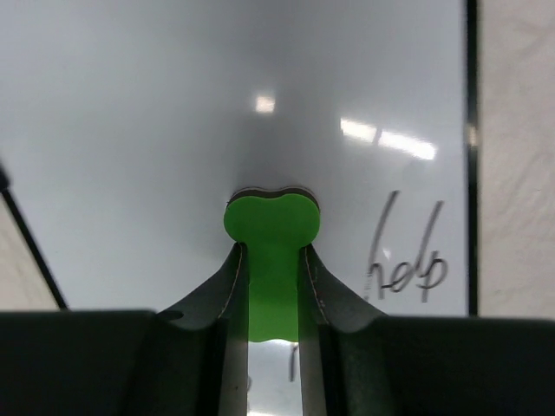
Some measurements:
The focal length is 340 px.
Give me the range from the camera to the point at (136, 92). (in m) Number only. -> 0.142
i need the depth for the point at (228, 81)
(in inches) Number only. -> 5.4
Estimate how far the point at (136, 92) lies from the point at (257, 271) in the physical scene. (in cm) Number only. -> 9.3
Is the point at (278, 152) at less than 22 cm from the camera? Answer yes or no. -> Yes.
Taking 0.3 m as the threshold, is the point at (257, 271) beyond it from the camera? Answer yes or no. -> No.
